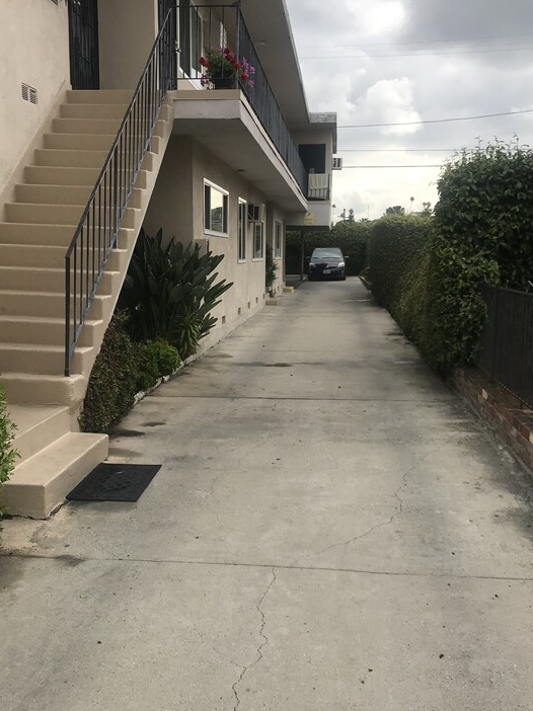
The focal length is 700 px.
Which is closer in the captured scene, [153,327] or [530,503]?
[530,503]

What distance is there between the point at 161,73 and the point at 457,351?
5.03 meters

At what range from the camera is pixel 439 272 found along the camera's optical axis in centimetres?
820

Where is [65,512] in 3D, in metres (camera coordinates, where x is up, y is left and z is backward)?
(-1.01, 1.29, -4.42)

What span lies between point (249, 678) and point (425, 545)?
5.39 ft

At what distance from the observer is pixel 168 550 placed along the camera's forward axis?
3.96 m

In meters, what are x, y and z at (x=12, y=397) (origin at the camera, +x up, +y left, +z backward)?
(-0.33, 2.02, -5.49)

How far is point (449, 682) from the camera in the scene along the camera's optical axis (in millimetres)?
2778

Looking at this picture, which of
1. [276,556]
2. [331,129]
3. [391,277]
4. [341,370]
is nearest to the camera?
[276,556]

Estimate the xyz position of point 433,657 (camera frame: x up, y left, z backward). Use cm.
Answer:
(-128, -70, -295)

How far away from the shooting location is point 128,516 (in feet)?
14.5

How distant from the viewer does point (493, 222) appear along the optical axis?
789 cm

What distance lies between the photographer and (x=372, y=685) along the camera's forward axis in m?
2.75

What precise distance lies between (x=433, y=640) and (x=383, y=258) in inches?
669

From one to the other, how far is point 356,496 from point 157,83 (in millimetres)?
6067

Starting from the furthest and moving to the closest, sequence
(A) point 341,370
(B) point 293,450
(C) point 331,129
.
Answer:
(C) point 331,129 > (A) point 341,370 > (B) point 293,450

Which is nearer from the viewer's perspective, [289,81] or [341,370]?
[341,370]

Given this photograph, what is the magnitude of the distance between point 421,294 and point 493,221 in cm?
258

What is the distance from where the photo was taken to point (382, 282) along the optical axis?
19921 millimetres

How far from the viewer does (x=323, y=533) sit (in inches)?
166

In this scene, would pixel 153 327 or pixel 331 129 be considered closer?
pixel 153 327

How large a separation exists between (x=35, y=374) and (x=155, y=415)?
5.58 feet

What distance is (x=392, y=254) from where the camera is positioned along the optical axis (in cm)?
1747
